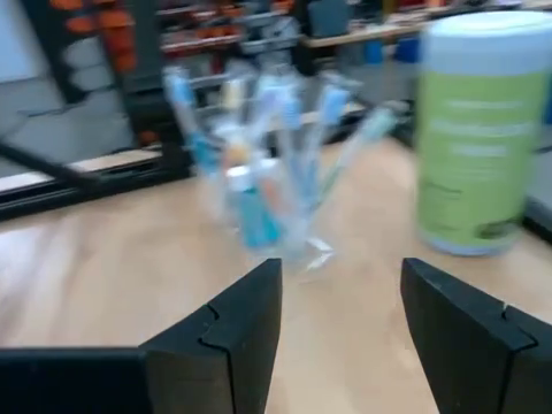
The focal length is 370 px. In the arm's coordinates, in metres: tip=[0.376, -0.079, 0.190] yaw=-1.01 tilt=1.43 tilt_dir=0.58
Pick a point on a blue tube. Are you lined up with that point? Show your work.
Blue tube: at (252, 207)
Going straight down, the gripper lands: below the image
Gap right in the image ≈ -0.081 m
Gap up in the image ≈ 0.251 m
Image right, in the arm's axes = (cos(yaw), sin(yaw)) = (cos(-1.01), sin(-1.01)) = (0.532, -0.847)
Image up, in the arm's axes = (-sin(yaw), cos(yaw)) = (0.847, 0.532)
Move = gap right · image right + gap up · image up = -0.081 · (0.532, -0.847) + 0.251 · (0.847, 0.532) = (0.170, 0.202) m
New position = tip + move = (0.376, -0.079) + (0.170, 0.202) = (0.546, 0.123) m
Length of the move = √(0.170² + 0.202²) = 0.264 m
Lined up (within 0.02 m)? 0.264 ≥ 0.02, so no
